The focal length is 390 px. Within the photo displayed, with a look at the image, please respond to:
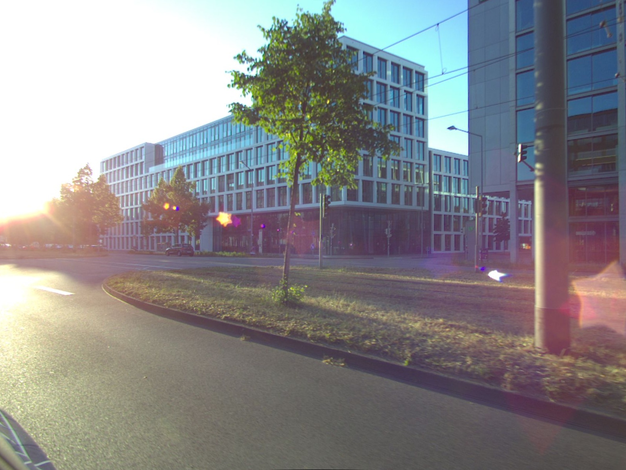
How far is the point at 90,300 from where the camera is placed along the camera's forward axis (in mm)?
9851

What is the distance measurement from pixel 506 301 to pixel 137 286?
9.01m

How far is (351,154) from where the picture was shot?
724 centimetres

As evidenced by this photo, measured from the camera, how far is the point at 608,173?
31475 mm

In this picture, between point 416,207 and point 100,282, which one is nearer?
point 100,282

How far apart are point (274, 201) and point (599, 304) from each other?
53111mm

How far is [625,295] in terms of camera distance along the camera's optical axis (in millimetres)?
9339

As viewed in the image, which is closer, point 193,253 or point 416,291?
point 416,291

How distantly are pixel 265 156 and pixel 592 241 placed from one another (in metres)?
44.1

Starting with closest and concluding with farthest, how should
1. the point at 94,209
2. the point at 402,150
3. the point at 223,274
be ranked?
1. the point at 402,150
2. the point at 223,274
3. the point at 94,209

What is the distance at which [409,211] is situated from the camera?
58846 mm

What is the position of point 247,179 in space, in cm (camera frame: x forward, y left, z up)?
(6518, 1094, 897)

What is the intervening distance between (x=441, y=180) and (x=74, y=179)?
181 feet

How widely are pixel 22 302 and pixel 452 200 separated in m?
68.7

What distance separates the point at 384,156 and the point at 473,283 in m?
7.13

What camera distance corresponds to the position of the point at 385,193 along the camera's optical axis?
2164 inches

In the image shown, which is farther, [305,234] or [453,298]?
[305,234]

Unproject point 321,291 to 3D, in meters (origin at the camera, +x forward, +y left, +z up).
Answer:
(10.35, -0.23, -1.46)

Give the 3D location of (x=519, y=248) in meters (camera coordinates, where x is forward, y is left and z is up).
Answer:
(36.39, -19.51, -1.26)

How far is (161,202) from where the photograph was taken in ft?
174

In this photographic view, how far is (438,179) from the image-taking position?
68859 mm

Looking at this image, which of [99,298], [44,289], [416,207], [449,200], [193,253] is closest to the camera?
[99,298]

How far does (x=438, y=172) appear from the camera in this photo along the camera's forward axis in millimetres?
67847
